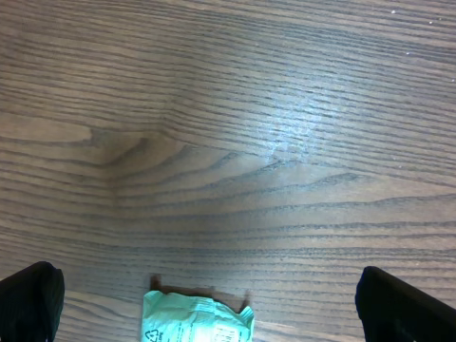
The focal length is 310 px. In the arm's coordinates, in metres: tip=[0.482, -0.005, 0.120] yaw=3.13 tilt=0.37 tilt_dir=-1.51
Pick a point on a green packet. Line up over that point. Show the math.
Green packet: at (183, 318)
Spot straight below the gripper: (208, 203)
Offset right in the picture: about -0.016 m
Offset up in the picture: about -0.076 m
Picture right, in the arm's axes = (cos(yaw), sin(yaw)) = (cos(3.13), sin(3.13)) = (-1.000, 0.012)
Picture up, in the arm's axes = (-sin(yaw), cos(yaw)) = (-0.012, -1.000)
Move = offset right * picture right + offset up * picture up = -0.016 * (-1.000, 0.012) + (-0.076) * (-0.012, -1.000) = (0.017, 0.076) m
New position = tip + move = (0.482, -0.005) + (0.017, 0.076) = (0.499, 0.071) m
Distance to move = sqrt(0.017^2 + 0.076^2) = 0.078 m
Already lined up (within 0.02 m)? 0.078 >= 0.02, so no
